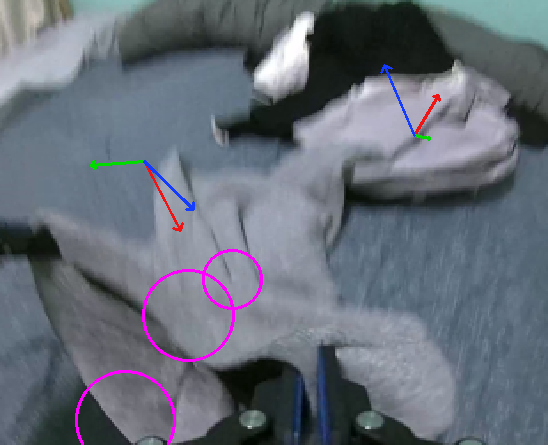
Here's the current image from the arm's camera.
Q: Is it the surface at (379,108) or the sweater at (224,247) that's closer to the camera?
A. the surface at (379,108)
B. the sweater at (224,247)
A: B. the sweater at (224,247)
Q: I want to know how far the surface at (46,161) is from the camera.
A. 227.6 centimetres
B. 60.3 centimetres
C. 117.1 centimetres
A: B. 60.3 centimetres
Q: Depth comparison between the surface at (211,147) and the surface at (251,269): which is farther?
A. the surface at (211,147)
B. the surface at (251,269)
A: A. the surface at (211,147)
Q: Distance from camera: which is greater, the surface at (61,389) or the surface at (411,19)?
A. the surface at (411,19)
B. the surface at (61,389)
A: A. the surface at (411,19)
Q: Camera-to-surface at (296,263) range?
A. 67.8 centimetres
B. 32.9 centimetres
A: B. 32.9 centimetres
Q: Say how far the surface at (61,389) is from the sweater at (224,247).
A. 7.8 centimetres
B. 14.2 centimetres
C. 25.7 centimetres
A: C. 25.7 centimetres
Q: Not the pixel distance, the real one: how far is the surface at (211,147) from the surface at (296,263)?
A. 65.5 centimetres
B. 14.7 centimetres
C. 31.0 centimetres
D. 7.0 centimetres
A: C. 31.0 centimetres
